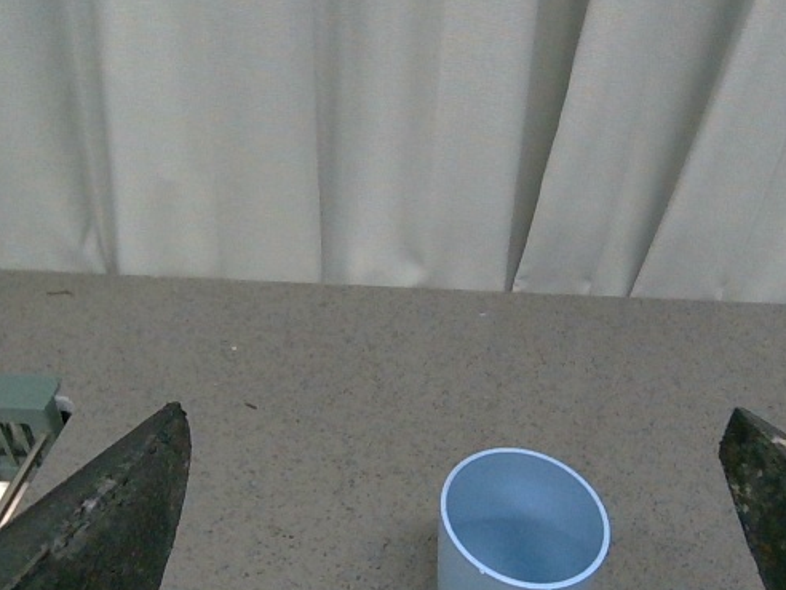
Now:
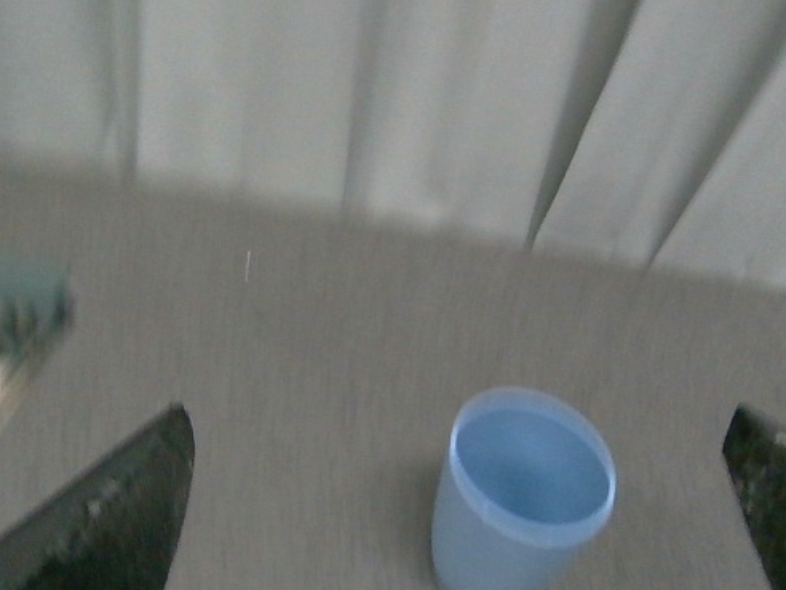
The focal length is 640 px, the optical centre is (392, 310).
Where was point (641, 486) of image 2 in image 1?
[647, 524]
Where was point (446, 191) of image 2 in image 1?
[420, 252]
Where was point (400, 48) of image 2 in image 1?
[356, 126]
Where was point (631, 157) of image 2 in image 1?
[593, 198]
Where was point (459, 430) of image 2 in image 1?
[451, 494]
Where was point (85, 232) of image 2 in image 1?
[72, 339]
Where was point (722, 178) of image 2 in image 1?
[683, 206]
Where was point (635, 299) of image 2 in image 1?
[618, 334]
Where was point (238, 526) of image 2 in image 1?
out of view
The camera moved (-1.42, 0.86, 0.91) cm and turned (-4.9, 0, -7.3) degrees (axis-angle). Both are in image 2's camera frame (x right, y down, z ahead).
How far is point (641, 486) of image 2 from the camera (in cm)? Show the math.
Same point in image 1: (647, 524)
Lens distortion: small
With the camera's turn undone = (647, 524) rotated by (4.9, 0, 7.3) degrees = (615, 494)
Shift in x = 615 - 641 = -26 px
Pixels from centre = 615 - 392 = 223 px
Depth = (focal length * move right - pixels from centre * move ahead) / shift = (640 * (-1.42) - 223 * 0.91) / (-26) = (-908.8 - 202.93) / (-26) = -1111.73 / (-26) = 42.8 cm
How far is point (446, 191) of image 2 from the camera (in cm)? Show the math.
Same point in image 1: (420, 252)
Lens distortion: small
With the camera's turn undone = (420, 252) rotated by (4.9, 0, 7.3) degrees = (431, 200)
Shift in x = 431 - 446 = -15 px
Pixels from centre = 431 - 392 = 39 px
Depth = (focal length * move right - pixels from centre * move ahead) / shift = (640 * (-1.42) - 39 * 0.91) / (-15) = (-908.8 - 35.49) / (-15) = -944.29 / (-15) = 63.0 cm
